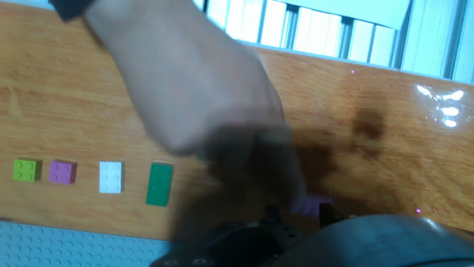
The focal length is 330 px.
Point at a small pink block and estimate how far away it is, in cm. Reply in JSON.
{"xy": [311, 204], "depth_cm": 27.8}
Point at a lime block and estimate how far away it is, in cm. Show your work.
Pixel: (27, 170)
Edge pixels: (26, 181), (28, 159)
Span in the image = √((28 - 26)² + (181 - 159)²) = 22 px
Physical span ≈ 1.7 cm
Distance from the camera = focal length · physical span / span in the image = 330 · 1.7 / 22 = 25.5 cm
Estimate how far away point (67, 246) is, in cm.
26.7
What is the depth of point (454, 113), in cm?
27.8
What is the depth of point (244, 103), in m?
0.20
